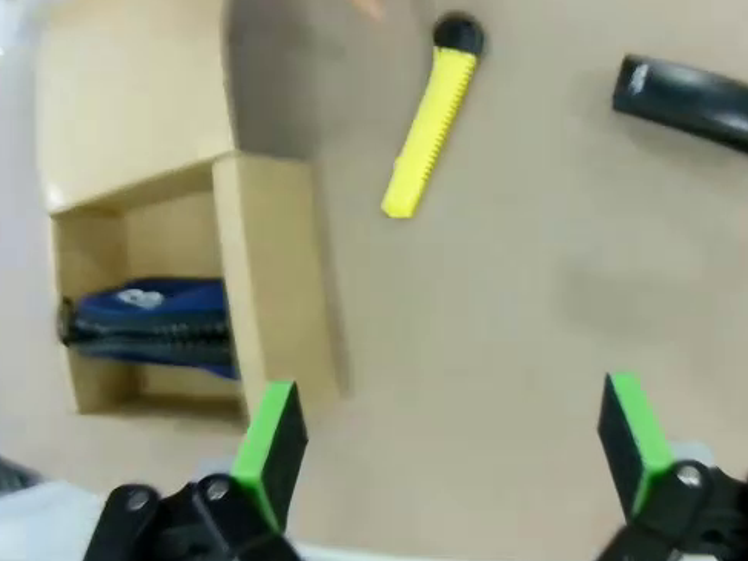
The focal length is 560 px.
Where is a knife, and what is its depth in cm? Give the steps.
Pixel: (430, 134)
Opposite edges: (405, 219), (466, 14)
Apparent size = √((466 − 405)² + (219 − 14)²) = 214 px
Physical size ≈ 14.4 cm
Distance from the camera = focal length × physical size ÷ apparent size = 560 × 14.4 ÷ 214 = 37.7 cm
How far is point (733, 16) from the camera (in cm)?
30.5
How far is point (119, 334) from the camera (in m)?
0.354
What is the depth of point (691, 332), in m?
0.319
